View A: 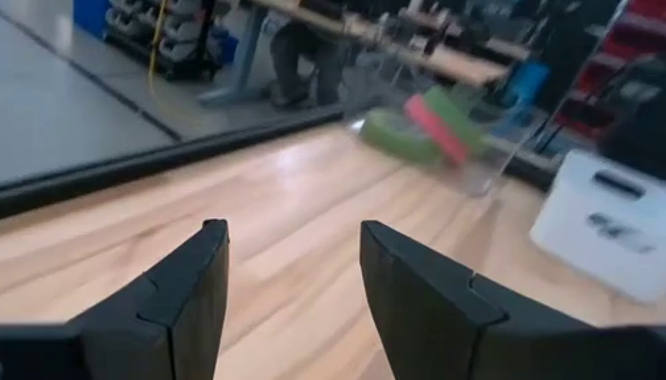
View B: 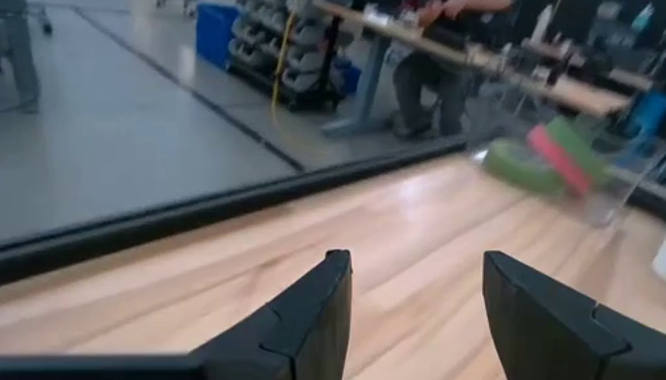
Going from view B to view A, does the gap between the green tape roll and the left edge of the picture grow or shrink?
shrink
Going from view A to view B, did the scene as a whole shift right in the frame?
yes
